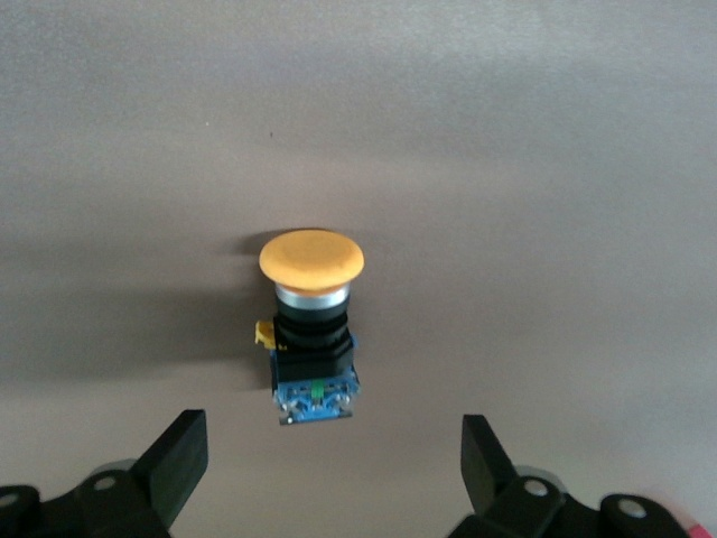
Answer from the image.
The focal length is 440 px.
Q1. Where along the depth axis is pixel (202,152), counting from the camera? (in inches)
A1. Around 6.1 in

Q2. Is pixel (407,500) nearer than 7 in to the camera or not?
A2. Nope

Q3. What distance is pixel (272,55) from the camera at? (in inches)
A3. Around 5.7 in

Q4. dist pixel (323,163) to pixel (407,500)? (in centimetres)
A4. Around 22.0 cm

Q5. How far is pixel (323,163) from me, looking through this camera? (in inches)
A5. Around 6.5 in

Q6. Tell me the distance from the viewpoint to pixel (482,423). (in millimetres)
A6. Around 142 mm

